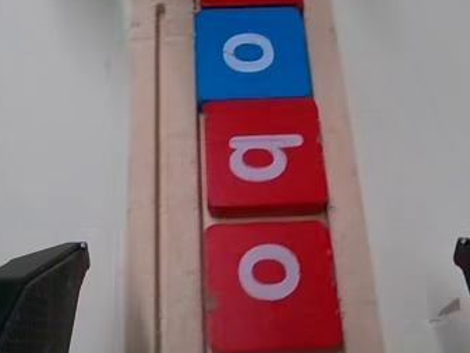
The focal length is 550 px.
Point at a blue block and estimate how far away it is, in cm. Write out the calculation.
Location: (248, 48)
Endpoints: (196, 58), (306, 47)
Apparent size = √((306 − 196)² + (58 − 47)²) = 111 px
Real size ≈ 2.8 cm
Depth = focal length × real size ÷ apparent size = 550 × 2.8 ÷ 111 = 13.9 cm
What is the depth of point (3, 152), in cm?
13.8
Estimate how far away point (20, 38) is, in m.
0.149
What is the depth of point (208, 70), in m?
0.135
